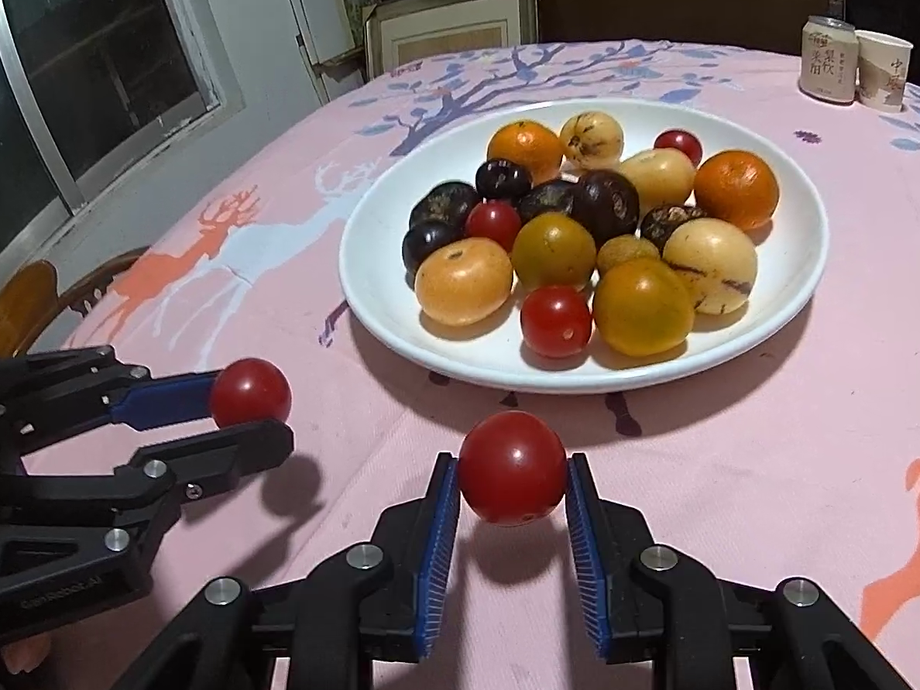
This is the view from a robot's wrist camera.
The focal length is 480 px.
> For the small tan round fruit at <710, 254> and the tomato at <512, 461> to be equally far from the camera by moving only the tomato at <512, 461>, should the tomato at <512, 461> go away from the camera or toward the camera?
Away from the camera
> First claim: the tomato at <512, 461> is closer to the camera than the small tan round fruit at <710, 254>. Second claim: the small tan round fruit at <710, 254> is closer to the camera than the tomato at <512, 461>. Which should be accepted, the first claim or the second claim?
The first claim
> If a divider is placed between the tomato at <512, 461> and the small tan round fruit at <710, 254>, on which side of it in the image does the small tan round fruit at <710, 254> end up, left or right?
Right
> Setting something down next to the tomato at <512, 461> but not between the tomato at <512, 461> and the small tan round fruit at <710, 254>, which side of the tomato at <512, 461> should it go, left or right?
Left
